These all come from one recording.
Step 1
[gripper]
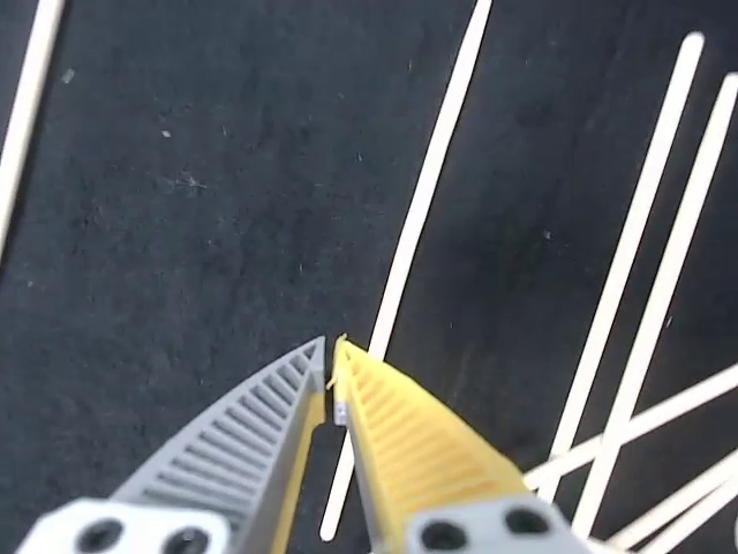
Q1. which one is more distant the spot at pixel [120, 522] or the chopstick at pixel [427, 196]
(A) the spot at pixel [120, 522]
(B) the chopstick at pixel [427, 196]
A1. B

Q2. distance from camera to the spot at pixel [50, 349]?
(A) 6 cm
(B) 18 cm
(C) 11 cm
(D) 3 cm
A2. B

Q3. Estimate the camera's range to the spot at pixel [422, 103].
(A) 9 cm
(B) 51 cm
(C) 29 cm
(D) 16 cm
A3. D

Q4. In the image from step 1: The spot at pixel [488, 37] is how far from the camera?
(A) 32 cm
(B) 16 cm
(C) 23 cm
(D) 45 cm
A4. B

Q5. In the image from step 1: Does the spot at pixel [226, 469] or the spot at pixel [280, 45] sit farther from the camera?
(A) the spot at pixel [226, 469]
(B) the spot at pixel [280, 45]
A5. B

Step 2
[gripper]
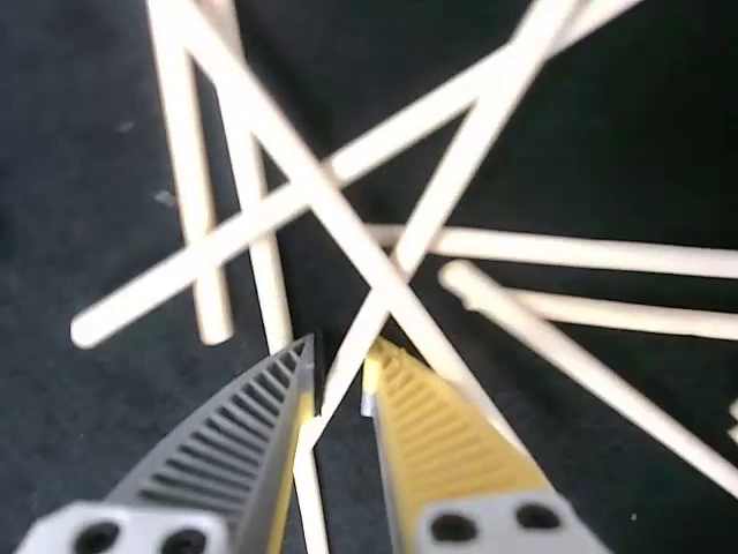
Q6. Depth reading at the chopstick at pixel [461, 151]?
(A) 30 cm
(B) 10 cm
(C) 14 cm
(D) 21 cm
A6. B

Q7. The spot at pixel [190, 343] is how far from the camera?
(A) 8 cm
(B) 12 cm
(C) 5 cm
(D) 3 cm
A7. B

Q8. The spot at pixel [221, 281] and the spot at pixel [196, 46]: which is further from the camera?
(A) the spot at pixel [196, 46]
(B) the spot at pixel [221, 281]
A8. B

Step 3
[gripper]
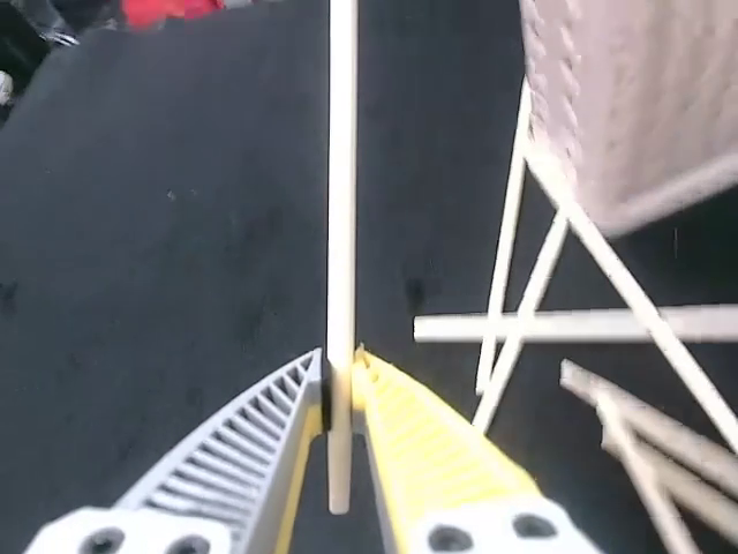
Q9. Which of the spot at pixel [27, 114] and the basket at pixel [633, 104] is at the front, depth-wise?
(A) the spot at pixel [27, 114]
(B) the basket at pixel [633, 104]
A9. B

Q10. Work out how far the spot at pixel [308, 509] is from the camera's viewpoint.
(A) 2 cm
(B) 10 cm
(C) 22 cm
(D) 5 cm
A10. C

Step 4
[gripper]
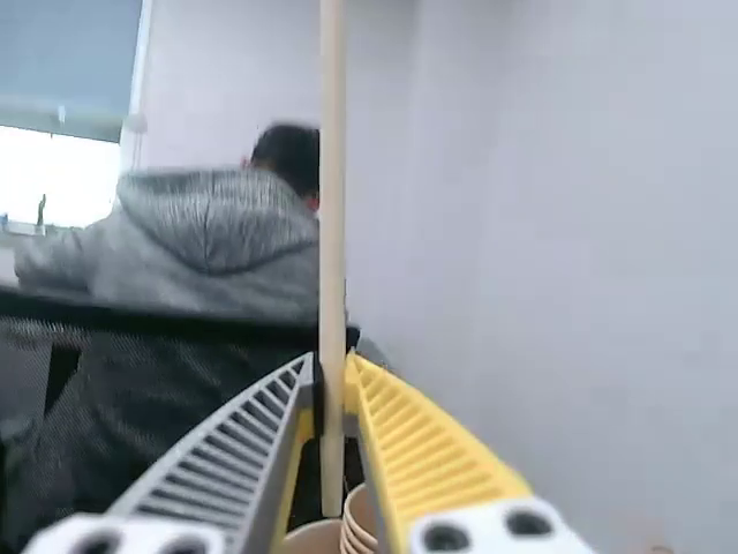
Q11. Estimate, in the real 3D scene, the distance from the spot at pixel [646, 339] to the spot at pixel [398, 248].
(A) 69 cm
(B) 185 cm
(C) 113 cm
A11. C

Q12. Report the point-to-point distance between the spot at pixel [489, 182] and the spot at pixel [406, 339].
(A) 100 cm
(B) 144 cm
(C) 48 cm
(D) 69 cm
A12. D

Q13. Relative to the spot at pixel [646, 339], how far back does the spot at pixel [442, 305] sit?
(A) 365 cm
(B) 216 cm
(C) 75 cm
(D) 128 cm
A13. C

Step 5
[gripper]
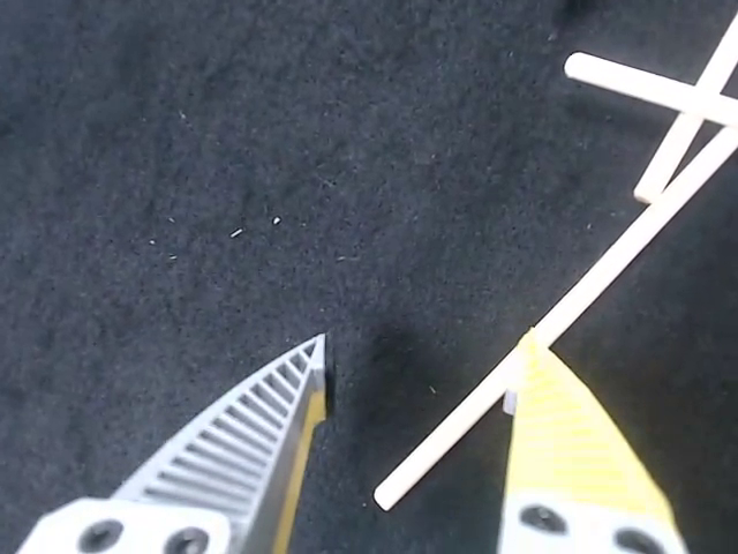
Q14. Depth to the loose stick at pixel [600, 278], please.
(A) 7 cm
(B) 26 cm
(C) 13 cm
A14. C

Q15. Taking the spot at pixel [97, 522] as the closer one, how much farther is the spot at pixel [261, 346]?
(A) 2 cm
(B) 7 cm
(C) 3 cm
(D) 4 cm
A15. B

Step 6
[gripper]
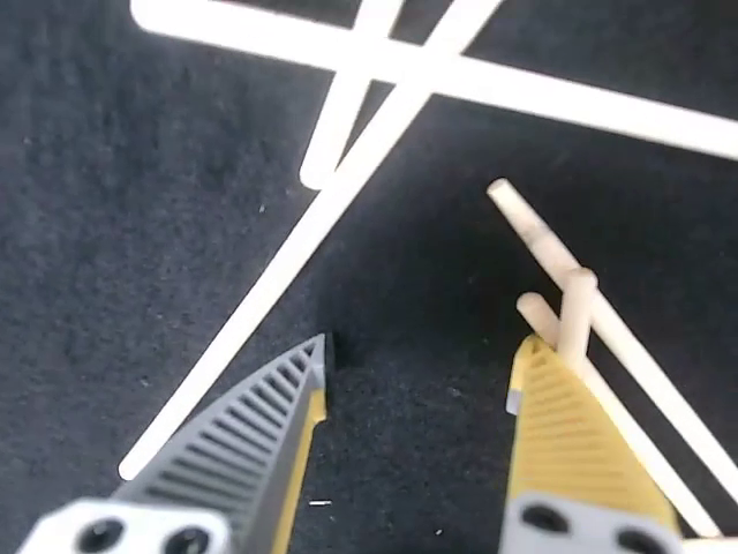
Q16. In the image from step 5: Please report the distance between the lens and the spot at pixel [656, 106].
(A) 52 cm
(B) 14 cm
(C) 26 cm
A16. B

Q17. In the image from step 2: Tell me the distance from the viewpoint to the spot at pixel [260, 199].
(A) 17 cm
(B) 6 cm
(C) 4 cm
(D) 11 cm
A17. D

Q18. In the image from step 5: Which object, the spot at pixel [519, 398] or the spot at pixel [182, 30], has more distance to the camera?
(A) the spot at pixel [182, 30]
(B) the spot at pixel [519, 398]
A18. A

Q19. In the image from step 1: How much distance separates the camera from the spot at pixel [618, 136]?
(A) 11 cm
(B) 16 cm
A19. B

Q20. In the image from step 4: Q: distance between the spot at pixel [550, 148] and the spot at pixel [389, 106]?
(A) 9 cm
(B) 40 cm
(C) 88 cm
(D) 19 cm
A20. C

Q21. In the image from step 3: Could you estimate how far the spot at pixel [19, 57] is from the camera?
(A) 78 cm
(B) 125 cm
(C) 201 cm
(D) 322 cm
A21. C

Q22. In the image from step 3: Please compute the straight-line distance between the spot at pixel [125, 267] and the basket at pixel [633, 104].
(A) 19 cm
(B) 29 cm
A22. B

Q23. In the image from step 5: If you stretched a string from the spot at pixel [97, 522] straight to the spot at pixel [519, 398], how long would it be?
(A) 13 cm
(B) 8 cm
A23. B

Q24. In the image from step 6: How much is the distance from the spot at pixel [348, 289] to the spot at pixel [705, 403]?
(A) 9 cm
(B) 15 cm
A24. A

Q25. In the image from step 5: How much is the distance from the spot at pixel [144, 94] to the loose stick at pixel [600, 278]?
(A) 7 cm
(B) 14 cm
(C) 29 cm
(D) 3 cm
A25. B

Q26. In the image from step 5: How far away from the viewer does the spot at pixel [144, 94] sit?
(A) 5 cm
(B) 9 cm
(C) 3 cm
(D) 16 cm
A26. D

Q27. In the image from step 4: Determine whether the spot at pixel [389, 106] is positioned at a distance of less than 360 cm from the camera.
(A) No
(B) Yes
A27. B

